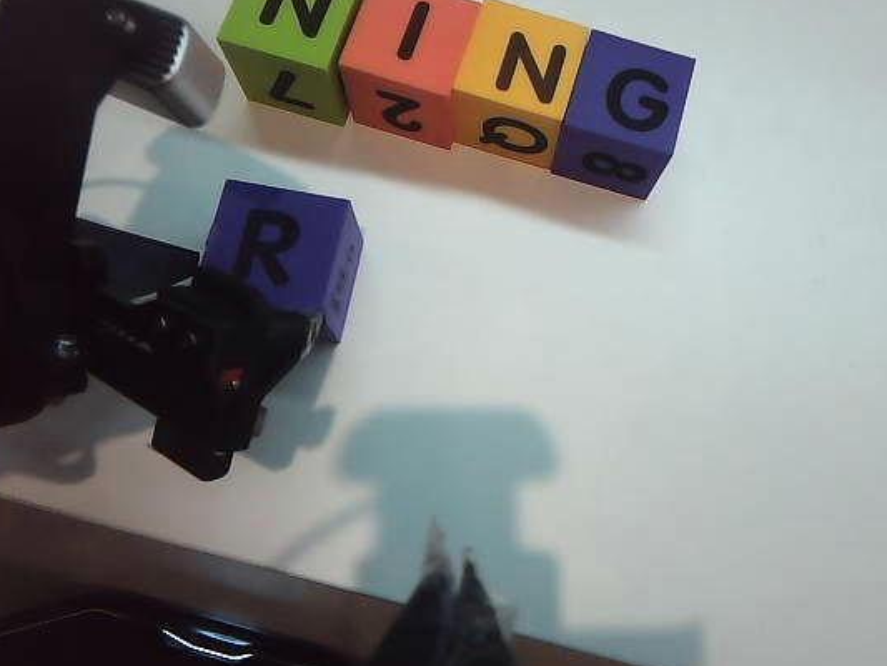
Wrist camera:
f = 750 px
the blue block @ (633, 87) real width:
5.0 cm.
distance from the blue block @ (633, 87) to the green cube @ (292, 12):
15.5 cm.
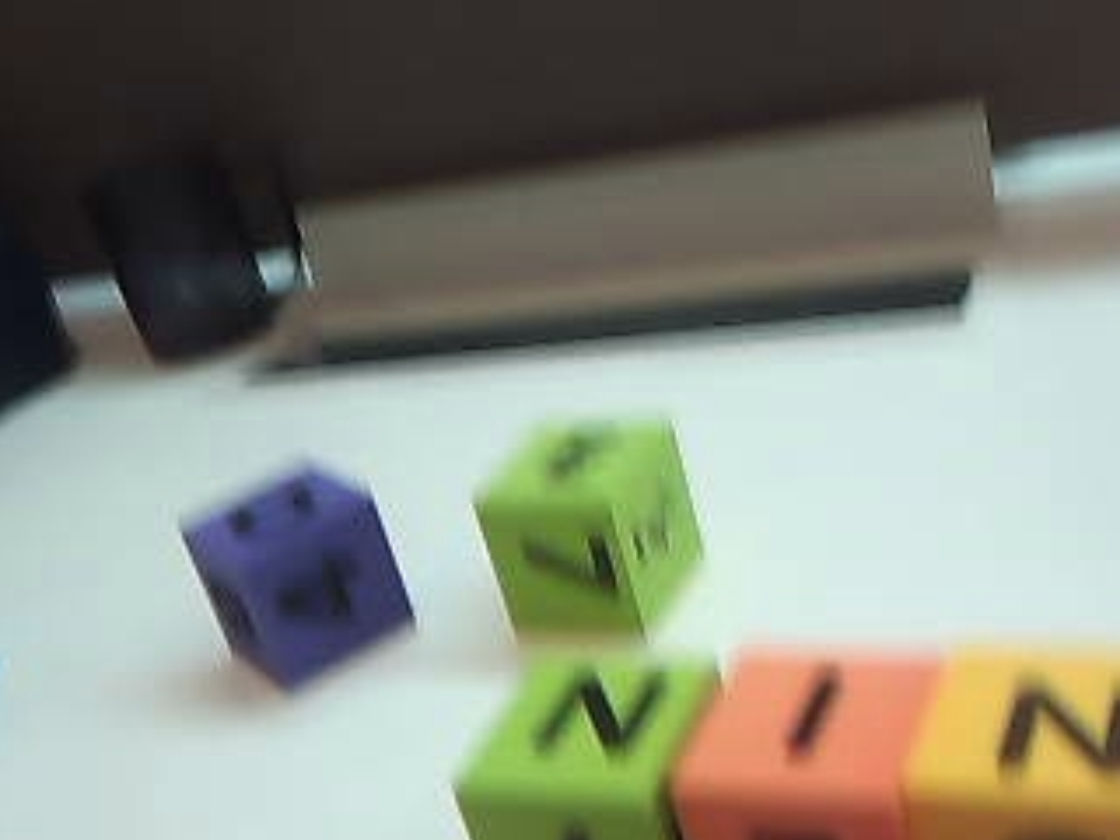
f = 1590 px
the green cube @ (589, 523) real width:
7.1 cm.
